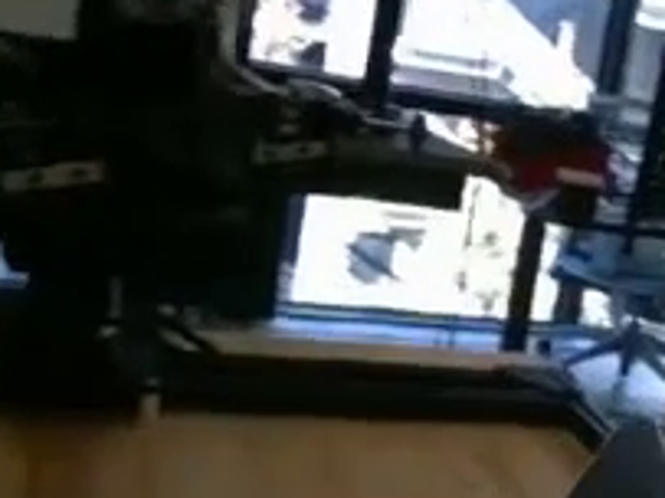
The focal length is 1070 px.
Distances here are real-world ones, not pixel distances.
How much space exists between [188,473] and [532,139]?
86.64 inches

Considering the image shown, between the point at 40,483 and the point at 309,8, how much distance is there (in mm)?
2952

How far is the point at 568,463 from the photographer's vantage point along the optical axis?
2.447ft

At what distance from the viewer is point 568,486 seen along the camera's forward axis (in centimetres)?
70.7

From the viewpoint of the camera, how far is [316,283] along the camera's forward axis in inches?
155.11

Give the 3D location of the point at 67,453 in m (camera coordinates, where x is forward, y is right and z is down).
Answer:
(0.682, -0.151, 0.123)

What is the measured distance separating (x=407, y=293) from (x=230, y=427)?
3.225 meters

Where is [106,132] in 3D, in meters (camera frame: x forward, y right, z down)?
(0.593, -0.111, -0.059)

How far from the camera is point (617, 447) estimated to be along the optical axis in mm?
92

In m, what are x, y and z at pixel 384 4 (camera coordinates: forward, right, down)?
(1.604, 0.083, -0.358)

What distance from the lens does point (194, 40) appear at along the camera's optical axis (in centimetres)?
60.5

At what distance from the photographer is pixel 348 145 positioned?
125.1 cm

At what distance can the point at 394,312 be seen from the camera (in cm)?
396.0

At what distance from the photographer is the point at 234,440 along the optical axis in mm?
729

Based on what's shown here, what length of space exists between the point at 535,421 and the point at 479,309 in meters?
3.167

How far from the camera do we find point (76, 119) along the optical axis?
0.606 meters
